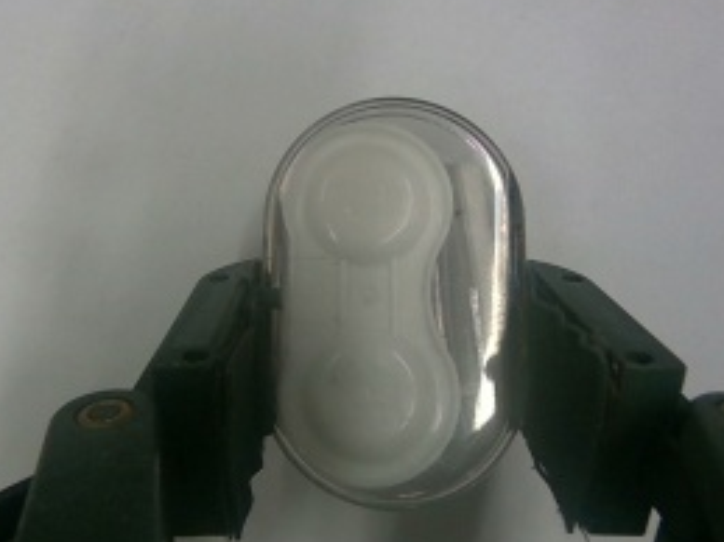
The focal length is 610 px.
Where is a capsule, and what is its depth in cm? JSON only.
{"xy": [392, 255], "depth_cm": 8.0}
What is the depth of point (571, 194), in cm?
12.6
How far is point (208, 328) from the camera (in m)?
0.080
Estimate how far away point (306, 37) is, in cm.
13.5
